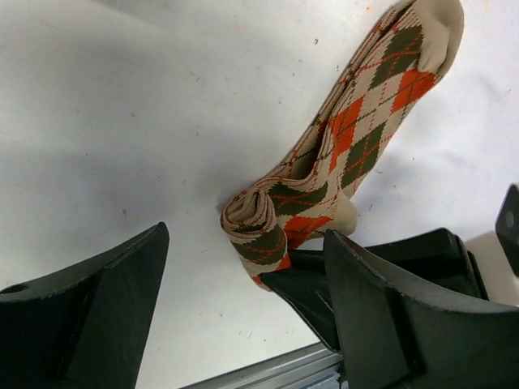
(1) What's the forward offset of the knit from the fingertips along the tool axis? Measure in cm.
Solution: about 13.1 cm
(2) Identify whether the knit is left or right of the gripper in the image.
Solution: right
